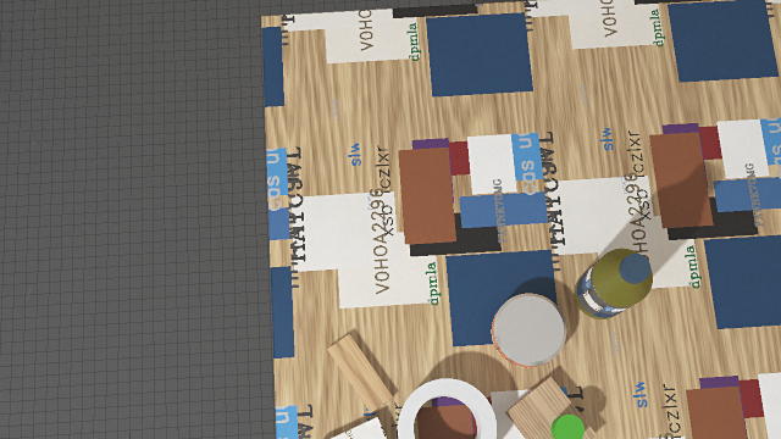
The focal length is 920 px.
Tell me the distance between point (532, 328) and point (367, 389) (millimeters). 205
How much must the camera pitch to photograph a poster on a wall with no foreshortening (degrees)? 76
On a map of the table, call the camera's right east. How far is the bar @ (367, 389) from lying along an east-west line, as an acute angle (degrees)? 55
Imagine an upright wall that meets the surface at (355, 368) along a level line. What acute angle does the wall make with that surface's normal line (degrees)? 0
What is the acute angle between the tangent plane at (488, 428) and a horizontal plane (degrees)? 0
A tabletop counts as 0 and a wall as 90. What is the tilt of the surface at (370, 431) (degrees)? 0
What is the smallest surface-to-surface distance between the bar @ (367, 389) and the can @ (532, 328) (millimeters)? 135
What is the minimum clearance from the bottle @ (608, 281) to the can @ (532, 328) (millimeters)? 29
